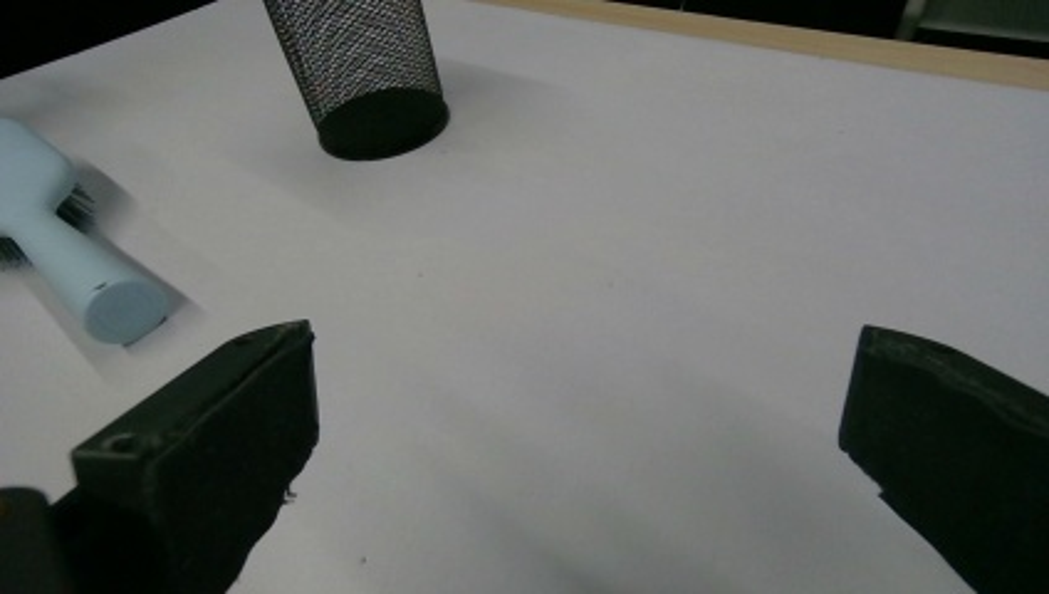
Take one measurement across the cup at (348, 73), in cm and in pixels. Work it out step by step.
Physical size ≈ 7.6 cm
Edge pixels: (298, 86), (430, 53)
Size in the image = √((430 − 298)² + (86 − 53)²) = 136 px
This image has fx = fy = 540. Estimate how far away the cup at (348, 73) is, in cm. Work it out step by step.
Depth = focal length × physical size / size in the image = 540 × 7.6 / 136 = 30.2 cm
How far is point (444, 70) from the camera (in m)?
0.389
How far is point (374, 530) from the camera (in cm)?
16.4
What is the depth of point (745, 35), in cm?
38.0
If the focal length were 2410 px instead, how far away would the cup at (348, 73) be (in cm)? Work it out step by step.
Depth = focal length × physical size / size in the image = 2410 × 7.6 / 136 = 134.7 cm
